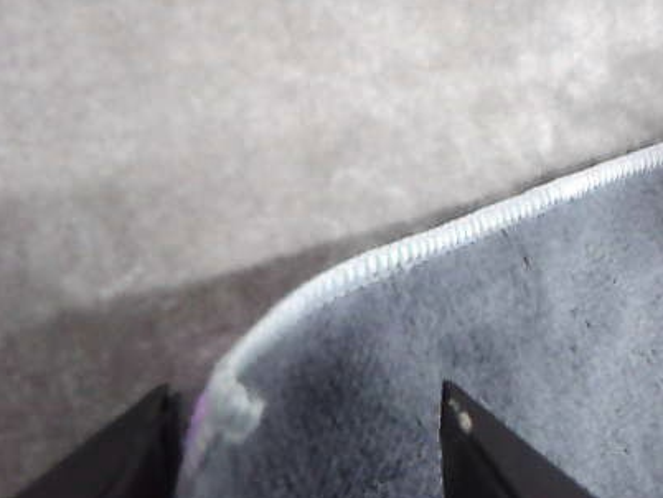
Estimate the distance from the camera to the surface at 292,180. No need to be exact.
Roughly 6 inches.

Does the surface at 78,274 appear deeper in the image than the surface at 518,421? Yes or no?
No.

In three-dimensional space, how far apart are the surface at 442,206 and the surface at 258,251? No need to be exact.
Roughly 2 inches.

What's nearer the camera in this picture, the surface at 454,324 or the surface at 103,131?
The surface at 103,131.

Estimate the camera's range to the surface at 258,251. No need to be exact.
Roughly 6 inches.

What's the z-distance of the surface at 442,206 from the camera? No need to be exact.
Roughly 7 inches.

